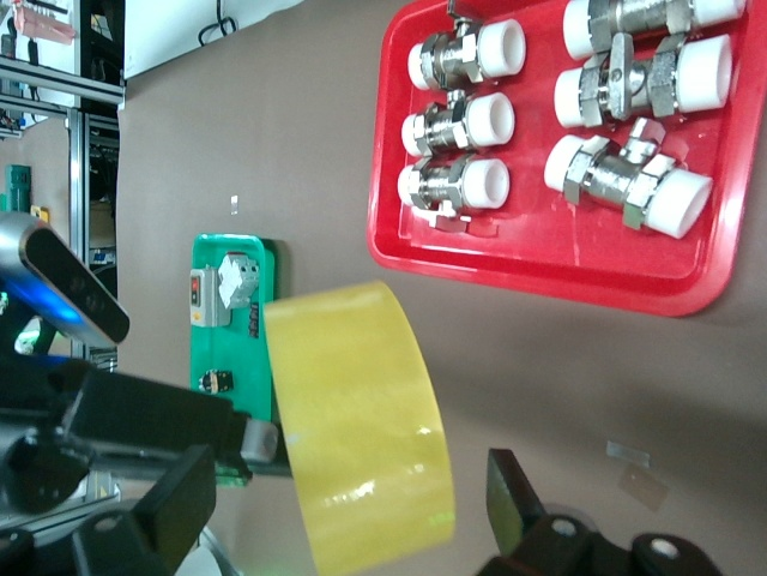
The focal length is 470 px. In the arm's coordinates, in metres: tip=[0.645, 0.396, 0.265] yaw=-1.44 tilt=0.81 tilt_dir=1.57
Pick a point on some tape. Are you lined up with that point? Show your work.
Tape: pixel (361, 419)
Going straight down, the gripper lands at: (355, 458)
Gap right in the picture ≈ 0.000 m
Gap up in the picture ≈ 0.013 m
Picture right, in the arm's axes = (cos(yaw), sin(yaw)) = (cos(-1.44), sin(-1.44)) = (0.130, -0.991)
Picture up, in the arm's axes = (-sin(yaw), cos(yaw)) = (0.991, 0.130)
Move = gap right × picture right + gap up × picture up = 0.000 × (0.130, -0.991) + 0.013 × (0.991, 0.130) = (0.013, 0.002) m
Target = tip + move = (0.645, 0.396) + (0.013, 0.002) = (0.658, 0.398) m
Length of the move = √(0.013² + 0.002²) = 0.013 m
Lined up (within 0.02 m)? 0.013 < 0.02, so yes
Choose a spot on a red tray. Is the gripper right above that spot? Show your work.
Red tray: pixel (557, 249)
Going straight down, the gripper lands at: (355, 458)
Gap right in the picture ≈ -0.051 m (as if seen from straight overhead; perspective puts the point's pixel right of the landing spot)
Gap up in the picture ≈ 0.086 m
Picture right, in the arm's axes = (cos(yaw), sin(yaw)) = (cos(-1.44), sin(-1.44)) = (0.130, -0.991)
Picture up, in the arm's axes = (-sin(yaw), cos(yaw)) = (0.991, 0.130)
Move = gap right × picture right + gap up × picture up = -0.051 × (0.130, -0.991) + 0.086 × (0.991, 0.130) = (0.079, 0.062) m
Target = tip + move = (0.645, 0.396) + (0.079, 0.062) = (0.724, 0.458) m
Length of the move = √(0.079² + 0.062²) = 0.100 m
Lined up (within 0.02 m)? 0.100 ≥ 0.02, so no
